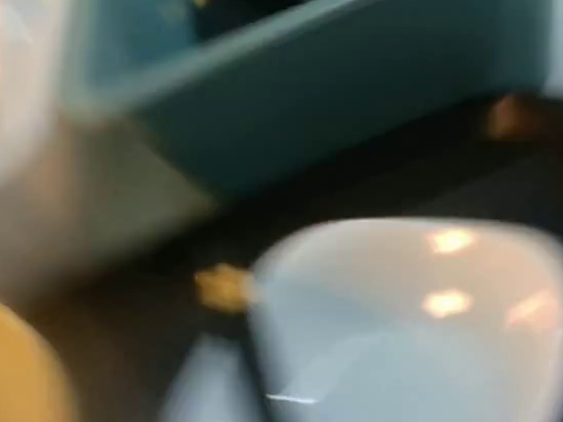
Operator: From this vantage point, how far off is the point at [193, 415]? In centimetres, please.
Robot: The depth is 30.5 cm.
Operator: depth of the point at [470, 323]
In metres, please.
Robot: 0.306 m or so.
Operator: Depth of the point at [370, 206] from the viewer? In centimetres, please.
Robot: Roughly 38.3 cm from the viewpoint.
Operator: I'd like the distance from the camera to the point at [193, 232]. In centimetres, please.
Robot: The camera is 42.1 cm from the point at [193, 232].
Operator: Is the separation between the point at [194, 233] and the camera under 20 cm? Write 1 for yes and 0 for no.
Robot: 0
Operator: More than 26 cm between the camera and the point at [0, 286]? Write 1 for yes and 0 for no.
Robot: 1
